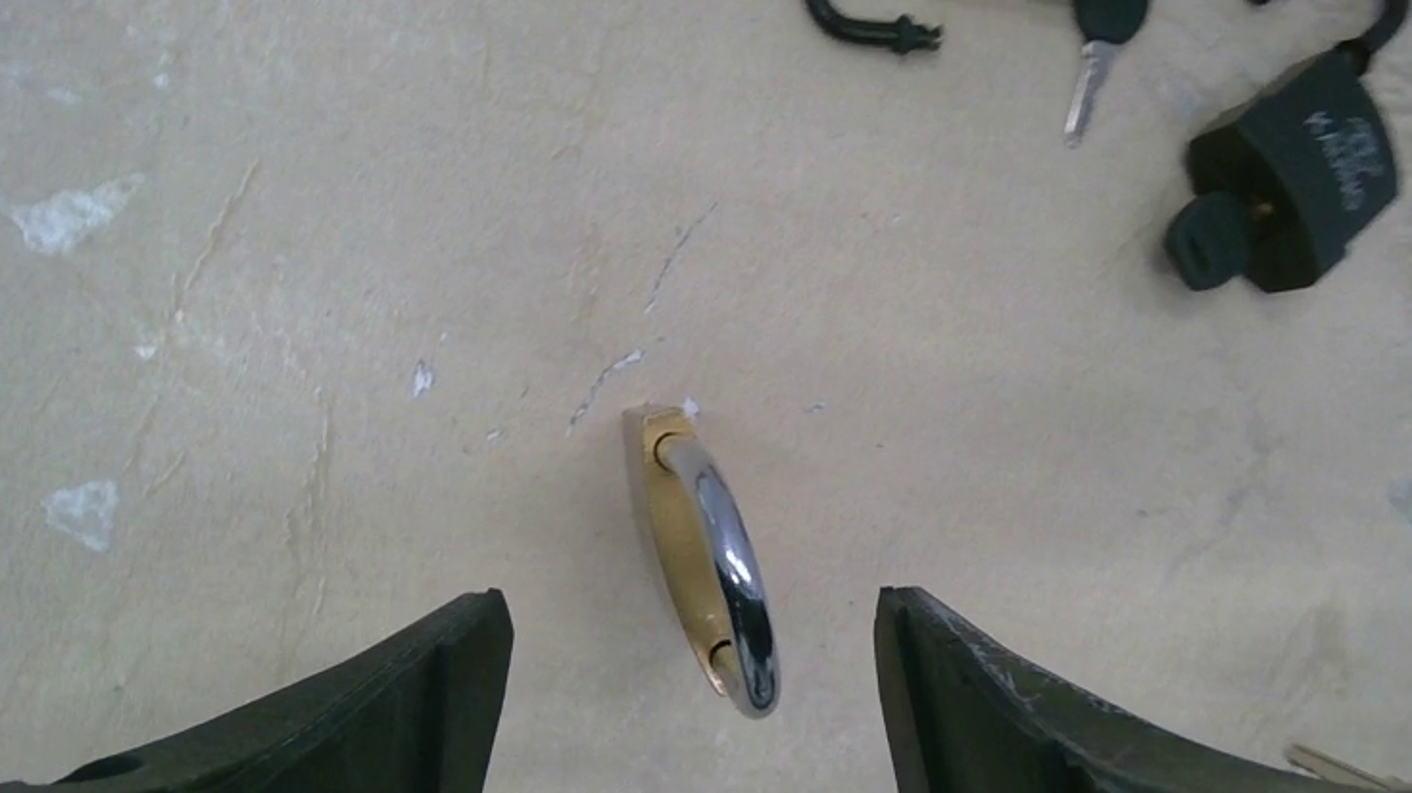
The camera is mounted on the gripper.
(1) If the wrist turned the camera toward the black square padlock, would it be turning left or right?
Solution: Right.
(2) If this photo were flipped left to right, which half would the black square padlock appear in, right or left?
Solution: Left.
